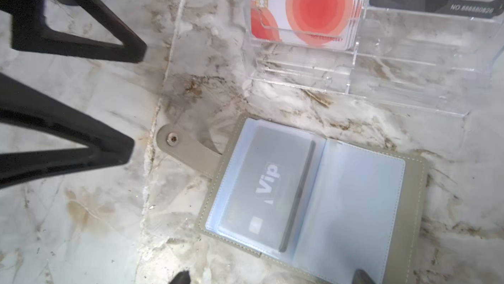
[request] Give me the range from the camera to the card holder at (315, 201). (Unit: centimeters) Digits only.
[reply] 18.4
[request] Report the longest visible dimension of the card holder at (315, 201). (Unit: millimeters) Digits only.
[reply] 157
